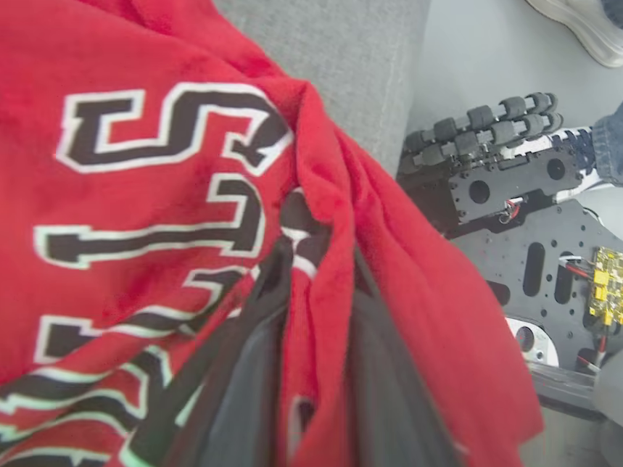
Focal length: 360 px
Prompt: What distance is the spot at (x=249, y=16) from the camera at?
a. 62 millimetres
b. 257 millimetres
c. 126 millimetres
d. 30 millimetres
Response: c

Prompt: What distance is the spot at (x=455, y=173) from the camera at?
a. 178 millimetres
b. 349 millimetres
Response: b

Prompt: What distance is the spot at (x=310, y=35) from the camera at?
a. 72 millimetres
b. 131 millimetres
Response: b

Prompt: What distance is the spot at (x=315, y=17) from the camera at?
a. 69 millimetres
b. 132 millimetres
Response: b

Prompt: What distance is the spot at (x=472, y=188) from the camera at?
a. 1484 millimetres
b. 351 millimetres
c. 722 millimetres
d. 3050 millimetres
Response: b

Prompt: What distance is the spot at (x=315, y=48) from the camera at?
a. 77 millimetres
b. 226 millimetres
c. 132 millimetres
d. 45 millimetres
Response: c

